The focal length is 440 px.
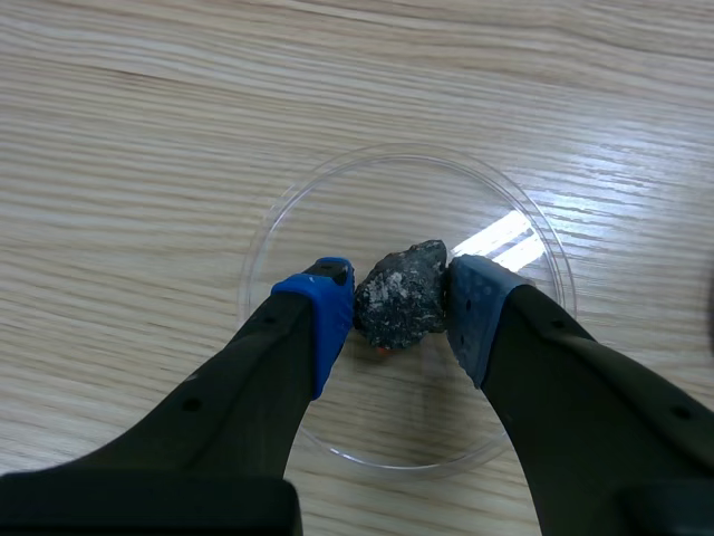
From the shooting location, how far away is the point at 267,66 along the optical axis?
148 millimetres

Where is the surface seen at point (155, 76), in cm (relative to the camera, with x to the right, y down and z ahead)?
(-7.0, -6.8, 14.9)

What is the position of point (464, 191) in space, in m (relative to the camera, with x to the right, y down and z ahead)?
(0.033, -0.027, 0.138)

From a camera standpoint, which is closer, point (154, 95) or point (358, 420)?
point (358, 420)

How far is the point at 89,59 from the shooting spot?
15.0cm

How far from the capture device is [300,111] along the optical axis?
0.14 m

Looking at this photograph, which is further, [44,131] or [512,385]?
[44,131]

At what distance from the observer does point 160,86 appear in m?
0.15

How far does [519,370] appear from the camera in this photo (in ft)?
0.34

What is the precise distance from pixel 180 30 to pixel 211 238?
77 mm

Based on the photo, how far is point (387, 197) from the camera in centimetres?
13.8

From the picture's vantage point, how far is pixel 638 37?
0.15 meters

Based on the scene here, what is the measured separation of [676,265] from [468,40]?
0.321 feet

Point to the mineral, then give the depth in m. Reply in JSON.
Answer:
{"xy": [402, 293], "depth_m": 0.131}

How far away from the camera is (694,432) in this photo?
0.07m

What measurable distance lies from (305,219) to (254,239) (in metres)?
0.02

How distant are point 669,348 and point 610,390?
0.07 metres

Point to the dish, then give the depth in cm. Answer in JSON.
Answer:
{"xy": [391, 195], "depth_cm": 13.8}

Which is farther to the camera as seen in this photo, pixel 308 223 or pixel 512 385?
pixel 308 223
